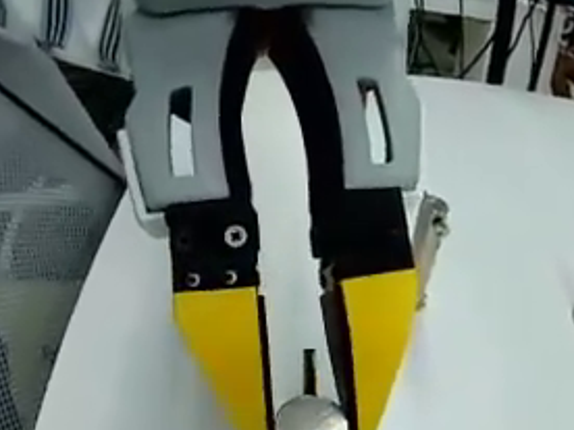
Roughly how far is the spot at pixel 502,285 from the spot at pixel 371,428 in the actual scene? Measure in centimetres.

16.9 centimetres

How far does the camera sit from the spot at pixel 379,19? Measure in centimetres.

12.2 centimetres

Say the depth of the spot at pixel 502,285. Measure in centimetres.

23.4 centimetres

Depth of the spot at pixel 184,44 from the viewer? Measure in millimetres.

115 millimetres

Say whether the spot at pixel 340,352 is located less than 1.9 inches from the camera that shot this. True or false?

false

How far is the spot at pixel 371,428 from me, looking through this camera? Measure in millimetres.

102 millimetres

